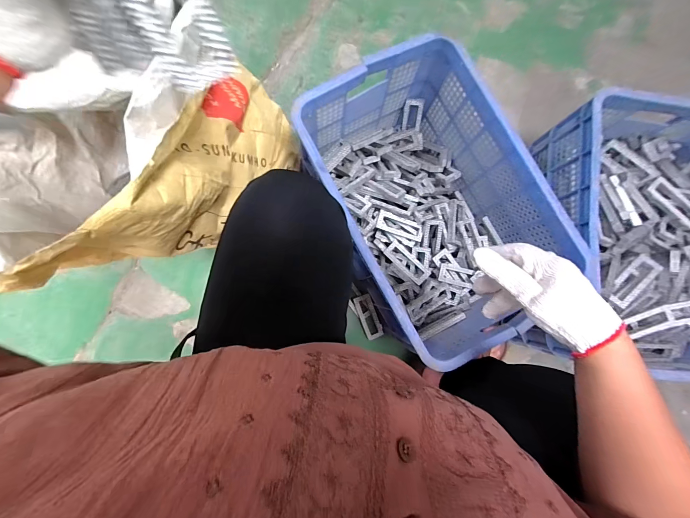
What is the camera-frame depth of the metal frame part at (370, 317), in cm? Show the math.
Edges: (357, 294), (377, 338)
Physical size across the view ≈ 12.0 cm
Apparent size = √((377 − 357)² + (338 − 294)²) = 48 px
Focal length ≈ 300 px
Depth = focal length × physical size / apparent size = 300 × 12.0 / 48 = 75.0 cm
